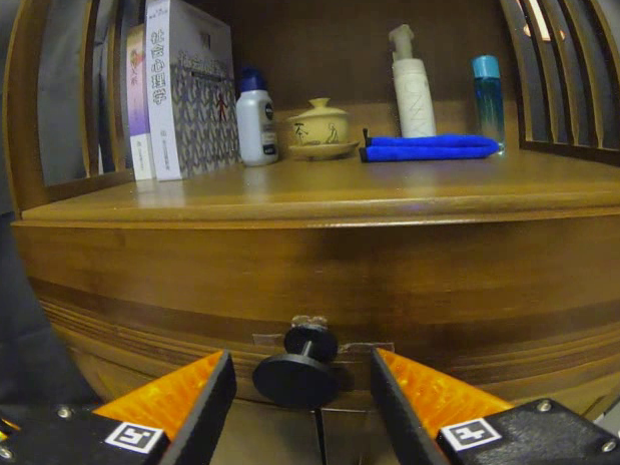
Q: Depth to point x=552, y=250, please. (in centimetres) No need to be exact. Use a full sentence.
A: Point x=552, y=250 has a depth from the camera of 13 centimetres.
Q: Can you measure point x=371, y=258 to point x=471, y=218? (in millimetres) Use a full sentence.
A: From point x=371, y=258 to point x=471, y=218 it is 51 millimetres.
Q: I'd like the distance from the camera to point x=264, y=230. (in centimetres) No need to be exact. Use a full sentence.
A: From the viewpoint of this photo, point x=264, y=230 is 16 centimetres away.
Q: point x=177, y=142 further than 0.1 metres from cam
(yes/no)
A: yes
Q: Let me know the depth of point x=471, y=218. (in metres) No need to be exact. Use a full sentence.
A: Relative to the camera, point x=471, y=218 sits at a depth of 0.14 metres.
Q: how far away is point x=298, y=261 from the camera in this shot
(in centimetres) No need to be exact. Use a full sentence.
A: Relative to the camera, point x=298, y=261 sits at a depth of 16 centimetres.
